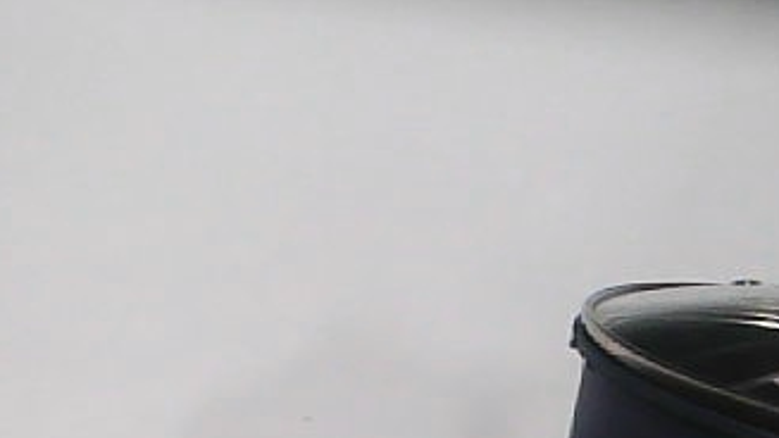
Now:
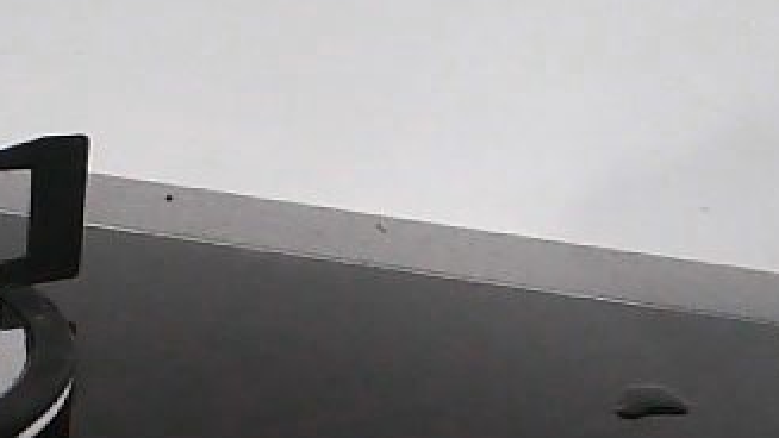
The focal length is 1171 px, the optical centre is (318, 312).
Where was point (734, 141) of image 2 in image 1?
[325, 354]
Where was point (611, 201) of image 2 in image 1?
[217, 421]
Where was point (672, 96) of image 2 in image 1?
[262, 319]
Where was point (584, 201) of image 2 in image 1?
[192, 424]
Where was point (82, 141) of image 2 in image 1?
out of view
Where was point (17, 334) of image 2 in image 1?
out of view
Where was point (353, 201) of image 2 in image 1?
out of view
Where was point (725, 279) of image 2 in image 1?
out of view
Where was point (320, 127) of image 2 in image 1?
out of view
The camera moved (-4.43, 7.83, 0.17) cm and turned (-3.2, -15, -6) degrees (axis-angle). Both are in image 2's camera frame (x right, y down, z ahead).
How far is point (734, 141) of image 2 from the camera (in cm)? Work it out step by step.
In image 1: (325, 354)
Lens distortion: small
Without the rotation = (325, 354) rotated by (3.2, 15, 6) degrees = (638, 306)
Shift in y = 306 - 141 = 165 px
Pixels from centre = 306 - 312 = -6 px
Depth = (focal length · move down - pixels from centre · move ahead) / shift = (1171 · 7.83 - (-6) · 0.17) / 165 = (9168.93 - (-1.02)) / 165 = 9169.95 / 165 = 55.6 cm
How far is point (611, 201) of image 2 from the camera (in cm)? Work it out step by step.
In image 1: (217, 421)
Lens distortion: small
Without the rotation = (217, 421) rotated by (3.2, 15, 6) degrees = (518, 361)
Shift in y = 361 - 201 = 160 px
Pixels from centre = 361 - 312 = 49 px
Depth = (focal length · move down - pixels from centre · move ahead) / shift = (1171 · 7.83 - 49 · 0.17) / 160 = (9168.93 - 8.33) / 160 = 9160.6 / 160 = 57.3 cm
